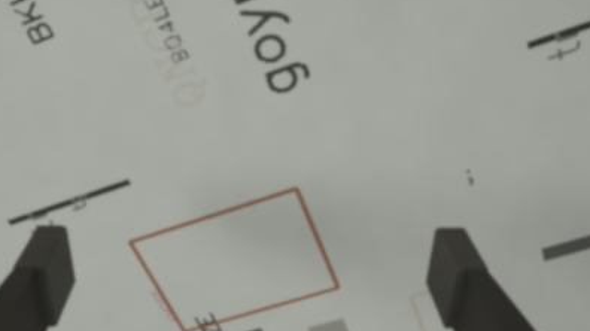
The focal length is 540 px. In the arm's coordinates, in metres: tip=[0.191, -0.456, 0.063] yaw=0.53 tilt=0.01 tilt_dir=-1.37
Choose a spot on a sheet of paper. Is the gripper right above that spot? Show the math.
Sheet of paper: pixel (259, 99)
Where the gripper would land: (251, 192)
Offset right in the image ≈ 0.002 m
Offset up in the image ≈ 0.030 m
Image right, in the arm's axes = (cos(yaw), sin(yaw)) = (cos(0.53), sin(0.53)) = (0.863, 0.506)
Image up, in the arm's axes = (-sin(yaw), cos(yaw)) = (-0.506, 0.863)
Move = offset right × image right + offset up × image up = 0.002 × (0.863, 0.506) + 0.030 × (-0.506, 0.863) = (-0.013, 0.027) m
Goal = tip + move = (0.191, -0.456) + (-0.013, 0.027) = (0.178, -0.429) m
Distance to move = √((-0.013)² + 0.027²) = 0.030 m
Lined up (within 0.02 m)? 0.030 ≥ 0.02, so no
